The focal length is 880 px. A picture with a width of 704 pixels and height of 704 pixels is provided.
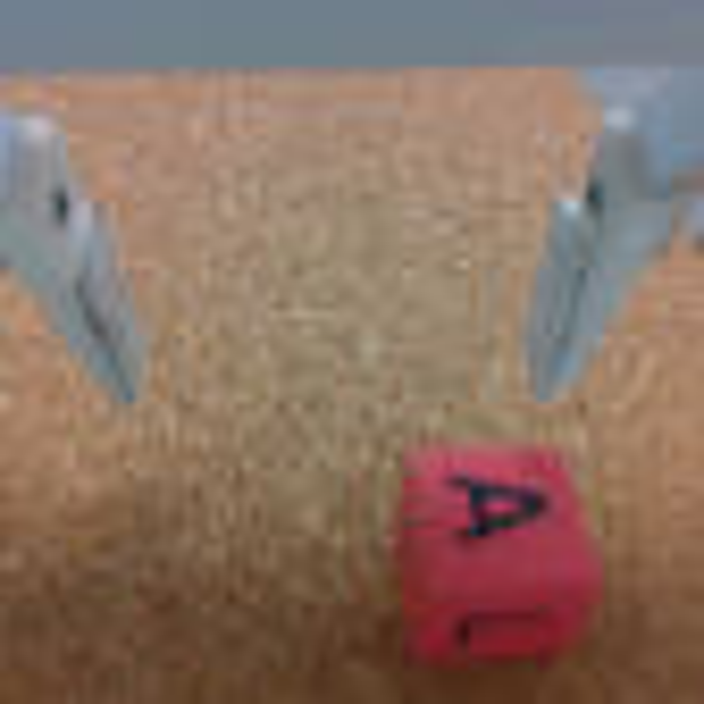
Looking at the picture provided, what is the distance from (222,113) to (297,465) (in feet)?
0.549

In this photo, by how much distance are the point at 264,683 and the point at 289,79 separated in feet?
0.816

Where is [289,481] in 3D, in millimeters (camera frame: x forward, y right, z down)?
(228, -18, 33)

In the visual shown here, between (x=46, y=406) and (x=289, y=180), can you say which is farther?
(x=289, y=180)

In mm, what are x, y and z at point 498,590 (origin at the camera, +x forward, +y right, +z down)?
(177, 28, 48)

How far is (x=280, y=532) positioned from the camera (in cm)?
21.7

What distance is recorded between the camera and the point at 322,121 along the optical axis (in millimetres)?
343

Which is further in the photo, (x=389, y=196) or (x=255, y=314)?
(x=389, y=196)

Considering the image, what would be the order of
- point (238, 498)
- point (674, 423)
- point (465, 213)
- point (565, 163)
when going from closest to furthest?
point (238, 498), point (674, 423), point (465, 213), point (565, 163)

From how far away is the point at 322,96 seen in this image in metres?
0.355

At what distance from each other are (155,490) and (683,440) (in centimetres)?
14.5

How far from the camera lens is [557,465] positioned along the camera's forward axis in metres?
0.197

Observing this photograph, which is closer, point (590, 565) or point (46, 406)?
point (590, 565)

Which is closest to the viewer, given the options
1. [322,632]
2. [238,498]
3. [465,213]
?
[322,632]

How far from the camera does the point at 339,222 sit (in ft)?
0.994

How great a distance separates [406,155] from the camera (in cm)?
33.3

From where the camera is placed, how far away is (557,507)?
190mm

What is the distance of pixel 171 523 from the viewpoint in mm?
216

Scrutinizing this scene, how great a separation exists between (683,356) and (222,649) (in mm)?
164

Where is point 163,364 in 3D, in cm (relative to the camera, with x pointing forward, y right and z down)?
(25.1, -5.6, 0.3)

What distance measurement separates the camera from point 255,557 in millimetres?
212

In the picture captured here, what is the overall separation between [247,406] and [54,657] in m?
0.081

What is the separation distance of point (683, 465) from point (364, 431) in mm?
88
